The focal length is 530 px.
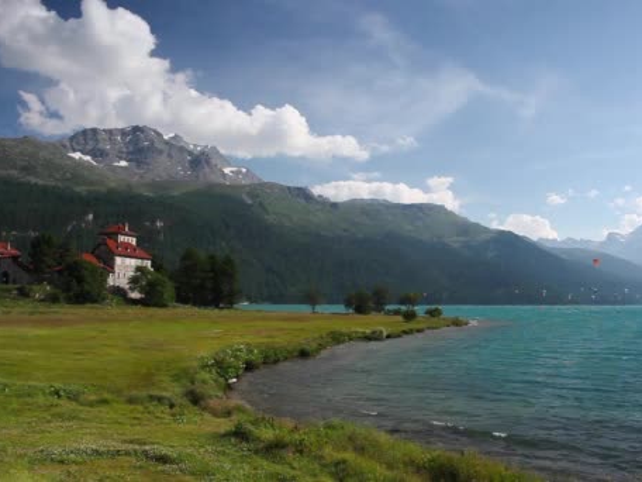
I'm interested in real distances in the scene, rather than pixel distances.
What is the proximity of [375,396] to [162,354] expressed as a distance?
2512 cm

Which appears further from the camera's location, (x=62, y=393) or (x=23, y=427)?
(x=62, y=393)

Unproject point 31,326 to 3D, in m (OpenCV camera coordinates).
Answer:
(-42.83, 12.71, 79.12)

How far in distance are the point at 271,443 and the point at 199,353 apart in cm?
3861

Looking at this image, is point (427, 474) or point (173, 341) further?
point (173, 341)

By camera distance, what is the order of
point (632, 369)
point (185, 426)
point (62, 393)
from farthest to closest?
point (632, 369)
point (62, 393)
point (185, 426)

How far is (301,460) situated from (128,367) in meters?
31.0

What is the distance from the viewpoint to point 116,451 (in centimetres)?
2113

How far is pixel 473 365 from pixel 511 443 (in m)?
36.0

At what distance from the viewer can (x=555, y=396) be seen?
47346 millimetres

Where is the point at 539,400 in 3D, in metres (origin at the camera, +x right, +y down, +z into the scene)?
(18.97, 13.89, 45.27)

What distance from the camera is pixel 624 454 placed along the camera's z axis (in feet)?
98.5

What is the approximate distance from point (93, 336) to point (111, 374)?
3054 cm

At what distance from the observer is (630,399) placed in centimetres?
4603

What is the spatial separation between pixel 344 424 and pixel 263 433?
18.2 ft

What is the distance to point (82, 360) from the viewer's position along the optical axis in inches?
1972

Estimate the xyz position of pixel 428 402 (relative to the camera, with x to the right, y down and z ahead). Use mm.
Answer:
(8926, 13386, 43458)

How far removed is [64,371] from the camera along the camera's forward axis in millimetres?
43200

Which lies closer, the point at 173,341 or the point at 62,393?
the point at 62,393

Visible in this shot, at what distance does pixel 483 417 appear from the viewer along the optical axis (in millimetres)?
38454

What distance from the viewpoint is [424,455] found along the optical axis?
24390 mm

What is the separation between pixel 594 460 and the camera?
2891 cm

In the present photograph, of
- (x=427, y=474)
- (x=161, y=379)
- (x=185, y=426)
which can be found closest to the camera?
(x=427, y=474)
